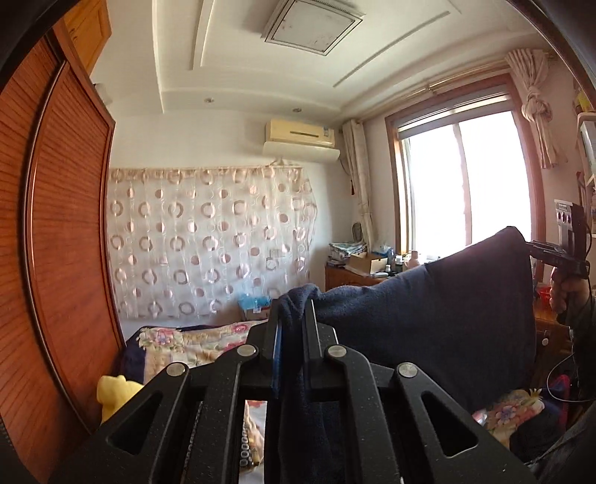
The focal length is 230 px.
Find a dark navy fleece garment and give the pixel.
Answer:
(440, 309)

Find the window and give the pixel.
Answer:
[466, 186]

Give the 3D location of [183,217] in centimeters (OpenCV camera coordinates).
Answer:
(-103.8, -30.3, 200.6)

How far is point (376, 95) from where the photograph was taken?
1.82 metres

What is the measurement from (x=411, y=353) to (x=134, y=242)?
2295mm

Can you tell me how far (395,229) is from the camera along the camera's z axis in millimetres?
2201

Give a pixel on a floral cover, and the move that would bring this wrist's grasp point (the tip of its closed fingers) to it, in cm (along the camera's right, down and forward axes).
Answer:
(194, 343), offset (-63.7, 57.0, 117.3)

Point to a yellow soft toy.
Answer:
(114, 391)

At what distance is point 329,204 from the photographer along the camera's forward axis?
265.9cm

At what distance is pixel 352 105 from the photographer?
7.001 ft

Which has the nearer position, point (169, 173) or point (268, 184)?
point (169, 173)

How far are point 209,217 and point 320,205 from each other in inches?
49.21

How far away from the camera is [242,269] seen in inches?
90.76

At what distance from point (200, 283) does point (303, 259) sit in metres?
1.13

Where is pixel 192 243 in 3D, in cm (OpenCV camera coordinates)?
(-95.9, -6.2, 206.1)

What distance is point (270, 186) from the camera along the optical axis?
2350 mm

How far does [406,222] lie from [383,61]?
5.281 ft

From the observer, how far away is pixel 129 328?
1.79 m

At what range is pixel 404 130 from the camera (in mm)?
1981

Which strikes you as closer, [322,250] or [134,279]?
[134,279]
